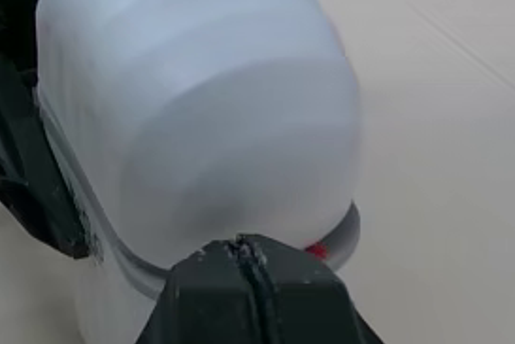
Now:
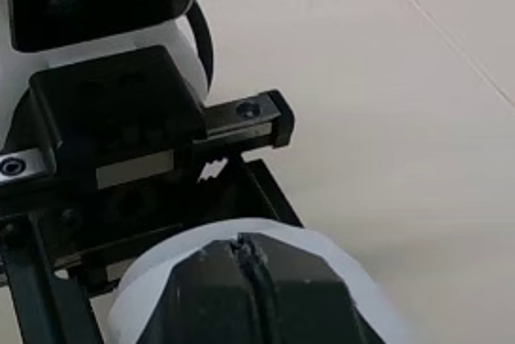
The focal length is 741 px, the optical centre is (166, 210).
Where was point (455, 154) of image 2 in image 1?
[348, 35]
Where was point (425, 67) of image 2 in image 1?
out of view
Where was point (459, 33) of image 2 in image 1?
out of view
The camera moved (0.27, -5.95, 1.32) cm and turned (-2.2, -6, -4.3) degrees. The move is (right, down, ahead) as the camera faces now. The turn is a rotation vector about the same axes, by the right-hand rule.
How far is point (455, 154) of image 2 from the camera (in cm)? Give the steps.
Same point in image 1: (348, 35)
Lens distortion: small
Corrected for the turn = (348, 35) rotated by (2.2, 6, 4.3) degrees = (449, 16)
Shift in y = 16 - 154 = -138 px
Pixels from centre = 16 - 210 = -194 px
Depth = (focal length × move down - pixels from centre × move ahead) / shift = (741 × (-5.95) - (-194) × 1.32) / (-138) = (-4408.95 - (-256.08)) / (-138) = -4152.87 / (-138) = 30.1 cm
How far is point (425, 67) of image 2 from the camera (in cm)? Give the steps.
Same point in image 1: out of view, so can't triangulate
Depth ≈ 34.8 cm
